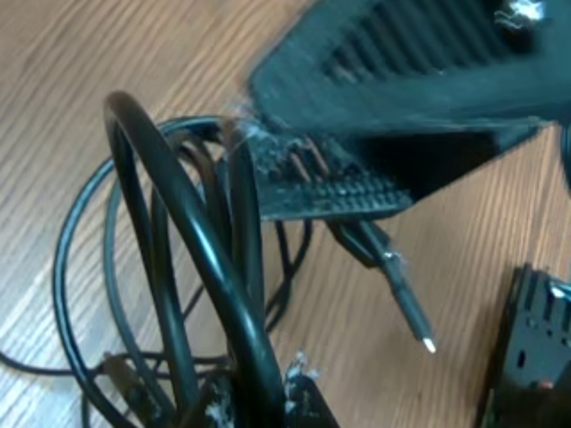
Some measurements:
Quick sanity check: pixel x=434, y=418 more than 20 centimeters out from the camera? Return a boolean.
True
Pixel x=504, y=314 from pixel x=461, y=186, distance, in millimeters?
About 130 millimeters.
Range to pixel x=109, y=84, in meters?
About 0.512 meters.
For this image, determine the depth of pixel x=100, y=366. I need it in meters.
About 0.426 meters.
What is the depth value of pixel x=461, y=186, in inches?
About 22.8 inches.
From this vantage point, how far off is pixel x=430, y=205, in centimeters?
About 56.1 centimeters.
